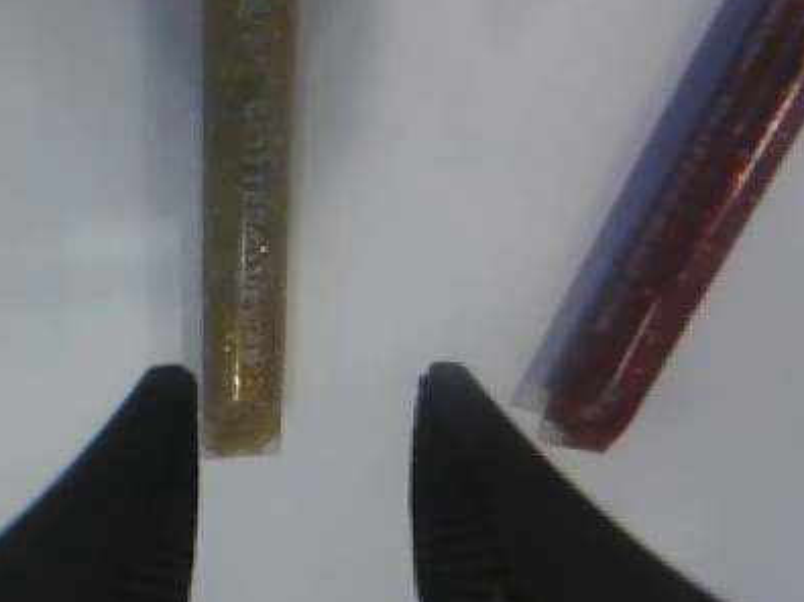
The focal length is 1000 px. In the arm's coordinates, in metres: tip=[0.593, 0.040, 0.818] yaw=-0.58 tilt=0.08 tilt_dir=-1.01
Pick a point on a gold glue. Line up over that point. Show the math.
Gold glue: pixel (249, 184)
Spot straight below the gripper: (283, 263)
Gap right in the picture ≈ -0.006 m
Gap up in the picture ≈ 0.014 m
Picture right, in the arm's axes = (cos(yaw), sin(yaw)) = (cos(-0.58), sin(-0.58)) = (0.836, -0.548)
Picture up, in the arm's axes = (-sin(yaw), cos(yaw)) = (0.548, 0.836)
Move = gap right * picture right + gap up * picture up = -0.006 * (0.836, -0.548) + 0.014 * (0.548, 0.836) = (0.003, 0.015) m
Target = tip + move = (0.593, 0.040) + (0.003, 0.015) = (0.596, 0.055) m
Length of the move = sqrt(0.003^2 + 0.015^2) = 0.015 m
Lined up before the move (within 0.02 m)? 0.015 < 0.02, so yes
